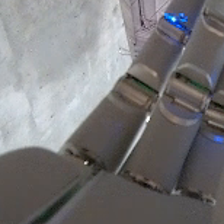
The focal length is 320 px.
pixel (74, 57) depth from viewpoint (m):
0.879
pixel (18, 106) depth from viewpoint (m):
0.778
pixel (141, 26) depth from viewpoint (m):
0.769
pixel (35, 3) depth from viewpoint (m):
0.703
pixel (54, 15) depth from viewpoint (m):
0.756
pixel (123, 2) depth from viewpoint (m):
0.808
